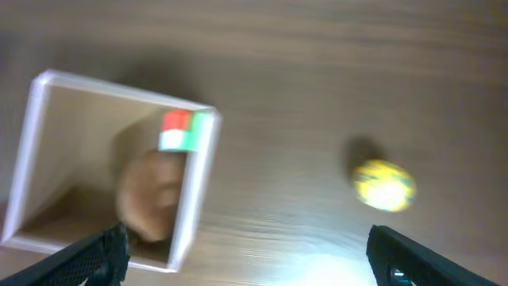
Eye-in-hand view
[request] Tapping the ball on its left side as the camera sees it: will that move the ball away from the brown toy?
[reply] yes
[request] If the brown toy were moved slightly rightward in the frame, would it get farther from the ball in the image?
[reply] no
